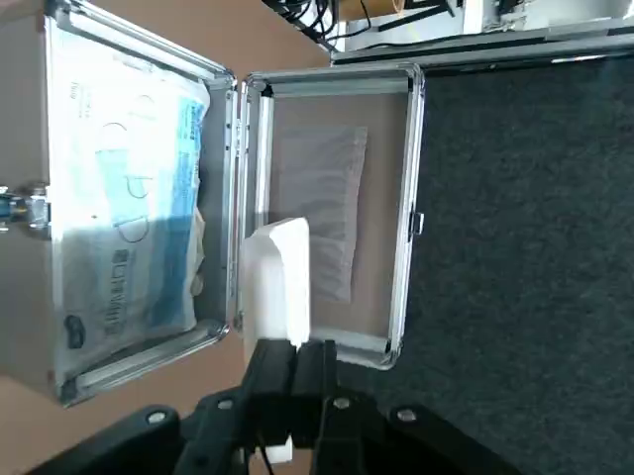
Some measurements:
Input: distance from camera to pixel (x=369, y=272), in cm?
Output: 34.8
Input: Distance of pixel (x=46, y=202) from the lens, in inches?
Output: 8.9
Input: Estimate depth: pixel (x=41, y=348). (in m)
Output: 0.241
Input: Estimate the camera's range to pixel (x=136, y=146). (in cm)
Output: 28.7
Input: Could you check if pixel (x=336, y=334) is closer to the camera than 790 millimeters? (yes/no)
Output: yes
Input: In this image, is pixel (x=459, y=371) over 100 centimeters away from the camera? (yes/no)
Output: no
